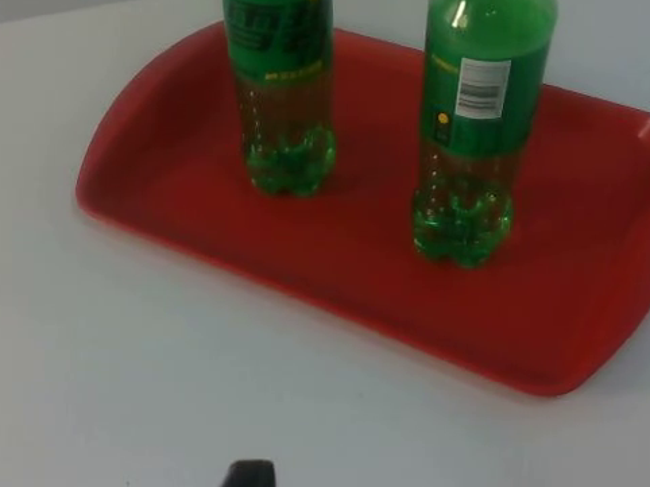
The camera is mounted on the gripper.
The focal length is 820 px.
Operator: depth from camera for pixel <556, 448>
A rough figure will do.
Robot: 17 inches
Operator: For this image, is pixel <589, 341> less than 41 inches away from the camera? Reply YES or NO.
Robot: YES
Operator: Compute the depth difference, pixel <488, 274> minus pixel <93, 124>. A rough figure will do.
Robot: -4 inches
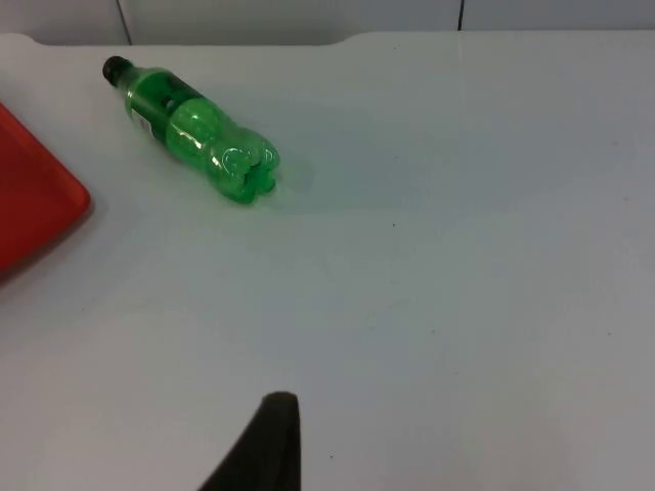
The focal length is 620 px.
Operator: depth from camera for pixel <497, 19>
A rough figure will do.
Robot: 29 inches
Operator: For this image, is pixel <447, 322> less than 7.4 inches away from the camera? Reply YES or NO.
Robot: NO
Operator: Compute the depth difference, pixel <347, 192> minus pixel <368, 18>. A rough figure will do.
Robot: -7 inches
